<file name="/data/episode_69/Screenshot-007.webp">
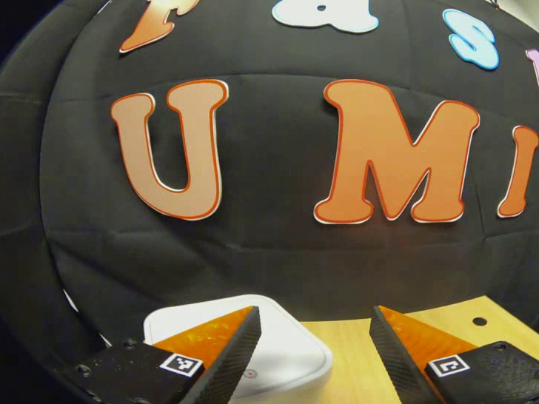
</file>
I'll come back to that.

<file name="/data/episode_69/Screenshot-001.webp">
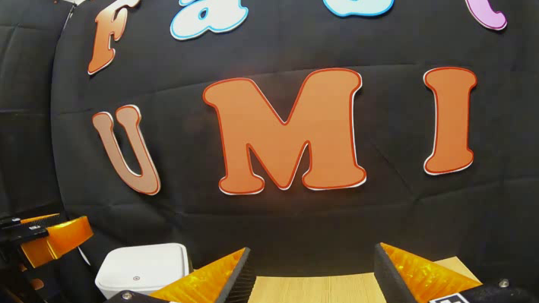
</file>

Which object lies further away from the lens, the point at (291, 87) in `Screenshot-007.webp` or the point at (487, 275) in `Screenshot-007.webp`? the point at (487, 275) in `Screenshot-007.webp`
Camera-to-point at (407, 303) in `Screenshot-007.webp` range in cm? around 56.1 cm
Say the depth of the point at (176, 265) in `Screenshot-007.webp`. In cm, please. around 56.9 cm
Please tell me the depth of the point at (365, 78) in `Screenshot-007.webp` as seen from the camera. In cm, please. around 38.6 cm
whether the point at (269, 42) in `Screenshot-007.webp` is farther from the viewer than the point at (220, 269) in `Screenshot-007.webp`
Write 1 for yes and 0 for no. 0
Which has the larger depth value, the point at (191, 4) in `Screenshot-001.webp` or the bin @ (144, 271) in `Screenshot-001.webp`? the point at (191, 4) in `Screenshot-001.webp`
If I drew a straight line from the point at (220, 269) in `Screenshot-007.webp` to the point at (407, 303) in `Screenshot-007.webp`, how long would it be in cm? around 54.9 cm
